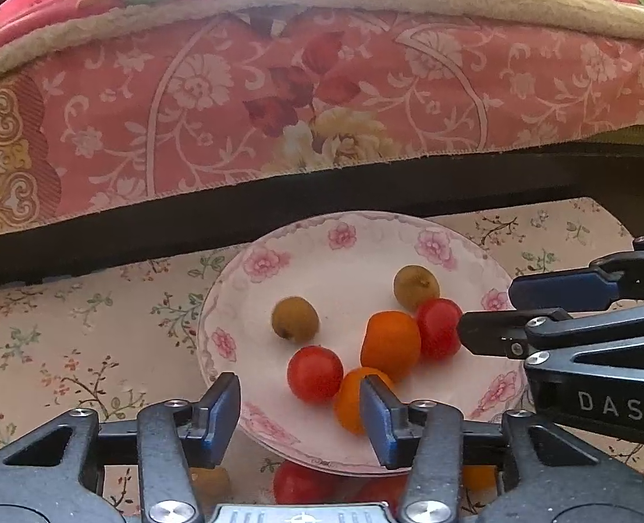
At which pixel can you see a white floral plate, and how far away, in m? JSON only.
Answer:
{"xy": [339, 240], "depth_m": 0.295}

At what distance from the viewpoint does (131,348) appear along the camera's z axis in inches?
10.01

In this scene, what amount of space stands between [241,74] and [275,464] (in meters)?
0.239

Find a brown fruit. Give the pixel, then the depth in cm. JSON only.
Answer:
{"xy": [211, 479], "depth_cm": 17.6}

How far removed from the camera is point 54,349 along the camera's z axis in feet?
0.820

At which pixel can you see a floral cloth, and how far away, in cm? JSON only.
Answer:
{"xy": [71, 333], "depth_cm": 26.1}

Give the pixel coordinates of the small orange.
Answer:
[353, 396]

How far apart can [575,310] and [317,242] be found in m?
0.173

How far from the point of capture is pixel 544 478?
0.203 ft

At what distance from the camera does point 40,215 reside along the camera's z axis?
26.7 centimetres

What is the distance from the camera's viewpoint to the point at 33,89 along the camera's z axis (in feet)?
0.801

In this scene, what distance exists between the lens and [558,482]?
6.0cm

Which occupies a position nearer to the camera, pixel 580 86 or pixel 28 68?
pixel 28 68

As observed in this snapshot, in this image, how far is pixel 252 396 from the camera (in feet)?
0.689

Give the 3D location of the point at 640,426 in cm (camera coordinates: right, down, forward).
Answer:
(7.8, 3.9, 7.9)

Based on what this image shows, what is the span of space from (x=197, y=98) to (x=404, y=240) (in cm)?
16.9

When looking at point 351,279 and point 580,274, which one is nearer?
point 580,274

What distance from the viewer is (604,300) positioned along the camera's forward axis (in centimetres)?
15.3

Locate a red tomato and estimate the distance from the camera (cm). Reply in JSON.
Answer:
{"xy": [304, 482], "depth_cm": 17.2}

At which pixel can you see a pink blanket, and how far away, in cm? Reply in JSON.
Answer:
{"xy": [304, 83], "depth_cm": 27.9}

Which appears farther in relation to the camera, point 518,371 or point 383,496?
point 518,371

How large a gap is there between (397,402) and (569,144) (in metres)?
0.328

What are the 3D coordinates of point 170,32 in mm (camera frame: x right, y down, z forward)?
(-100, -157, 254)
